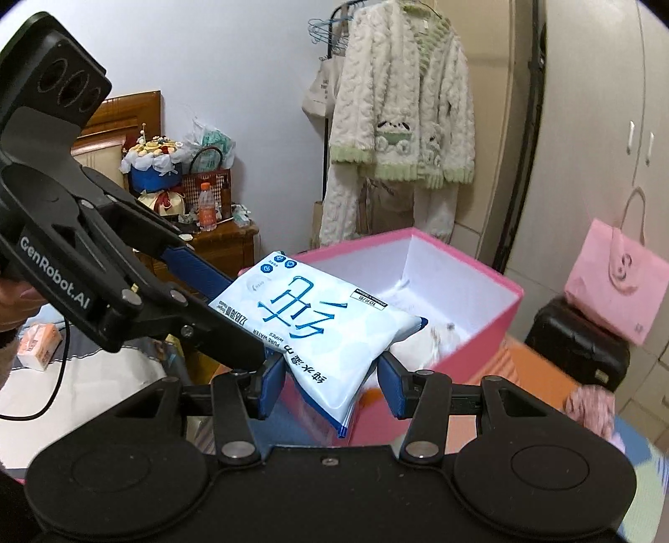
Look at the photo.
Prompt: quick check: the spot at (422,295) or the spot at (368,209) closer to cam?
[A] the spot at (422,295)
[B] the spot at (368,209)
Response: [A]

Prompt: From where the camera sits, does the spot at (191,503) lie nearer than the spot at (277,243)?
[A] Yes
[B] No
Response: [A]

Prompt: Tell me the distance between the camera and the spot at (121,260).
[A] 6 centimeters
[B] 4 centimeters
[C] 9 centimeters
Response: [C]

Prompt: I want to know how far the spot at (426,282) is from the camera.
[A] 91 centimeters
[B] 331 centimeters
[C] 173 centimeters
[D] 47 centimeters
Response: [D]

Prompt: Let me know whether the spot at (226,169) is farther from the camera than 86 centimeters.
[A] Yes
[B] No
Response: [A]

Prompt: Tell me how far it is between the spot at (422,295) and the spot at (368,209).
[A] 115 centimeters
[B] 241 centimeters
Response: [A]

